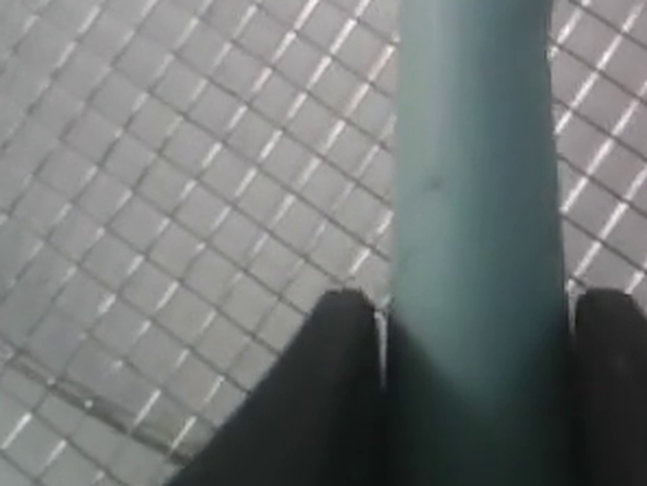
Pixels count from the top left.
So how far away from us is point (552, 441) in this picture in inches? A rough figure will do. 4 in.
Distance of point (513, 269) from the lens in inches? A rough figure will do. 4 in.
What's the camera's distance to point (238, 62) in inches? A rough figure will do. 11 in.
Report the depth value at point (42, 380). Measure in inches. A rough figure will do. 11 in.
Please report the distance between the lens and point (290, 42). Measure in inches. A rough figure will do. 11 in.
